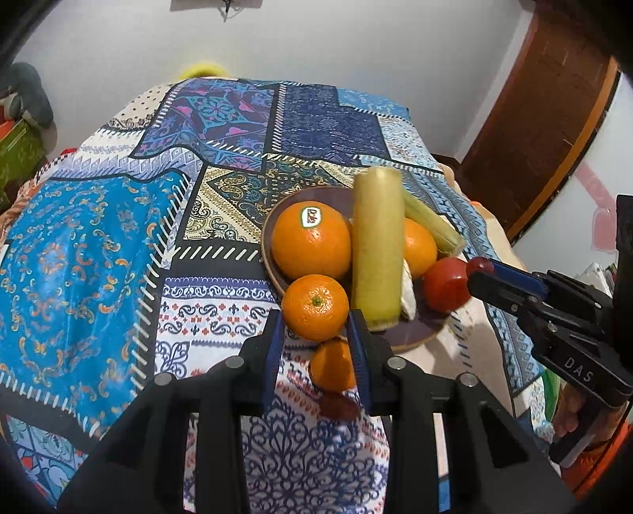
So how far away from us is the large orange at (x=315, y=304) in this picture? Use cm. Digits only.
10.8
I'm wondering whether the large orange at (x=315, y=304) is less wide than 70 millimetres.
yes
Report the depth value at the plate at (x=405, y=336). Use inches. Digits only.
6.9
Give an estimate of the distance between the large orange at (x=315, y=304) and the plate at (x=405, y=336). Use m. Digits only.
0.105
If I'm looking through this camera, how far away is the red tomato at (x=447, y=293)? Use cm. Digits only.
17.5
